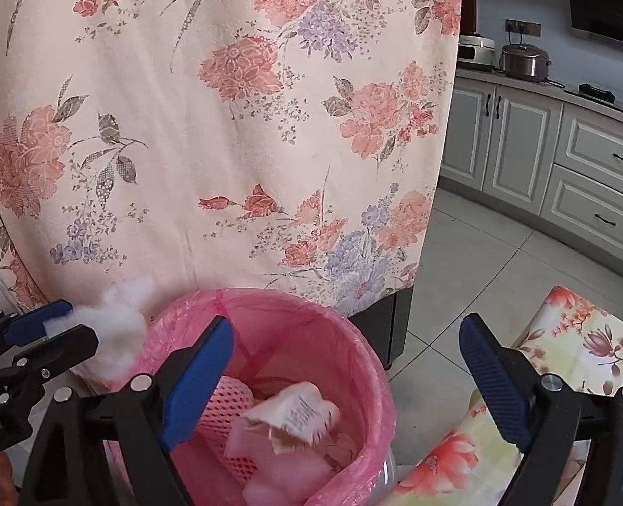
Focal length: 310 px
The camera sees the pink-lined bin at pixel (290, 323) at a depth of 30.9 cm.
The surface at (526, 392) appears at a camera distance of 6.3 cm.
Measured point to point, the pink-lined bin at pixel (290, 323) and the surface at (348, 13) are 37.5 cm apart.
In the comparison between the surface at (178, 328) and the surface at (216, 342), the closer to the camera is the surface at (216, 342).
